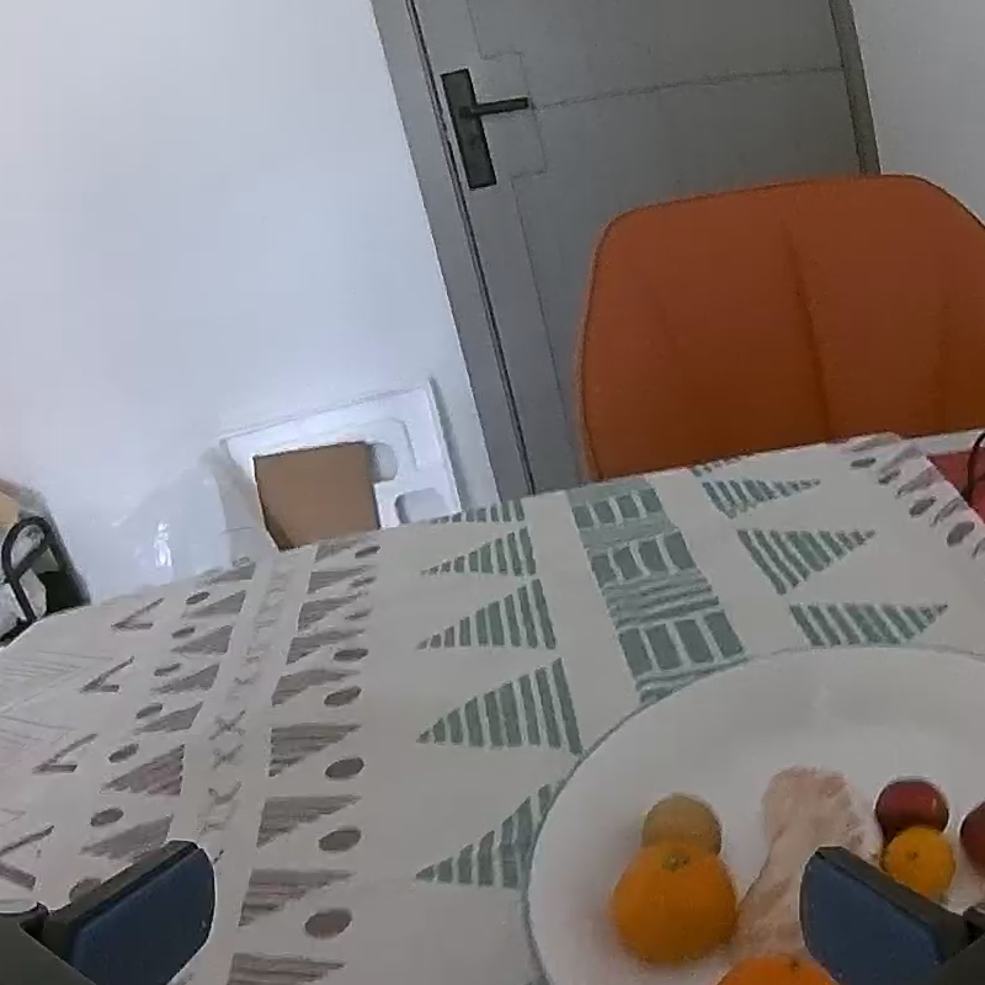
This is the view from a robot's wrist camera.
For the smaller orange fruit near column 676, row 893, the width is 1.5 inches.
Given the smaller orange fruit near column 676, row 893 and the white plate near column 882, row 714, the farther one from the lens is the white plate.
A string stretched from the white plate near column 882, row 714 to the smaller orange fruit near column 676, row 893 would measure 4.7 inches.
